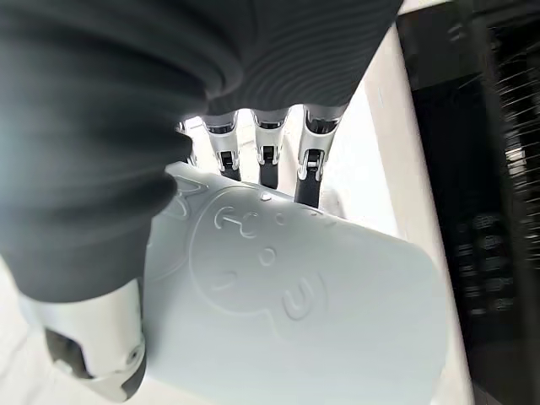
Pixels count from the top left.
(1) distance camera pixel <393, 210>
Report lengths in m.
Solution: 0.328
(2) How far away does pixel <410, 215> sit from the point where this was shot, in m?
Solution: 0.295
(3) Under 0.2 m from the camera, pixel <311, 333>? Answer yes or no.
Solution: Yes.
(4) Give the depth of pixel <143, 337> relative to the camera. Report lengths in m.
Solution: 0.080
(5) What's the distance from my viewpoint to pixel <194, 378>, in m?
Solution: 0.081
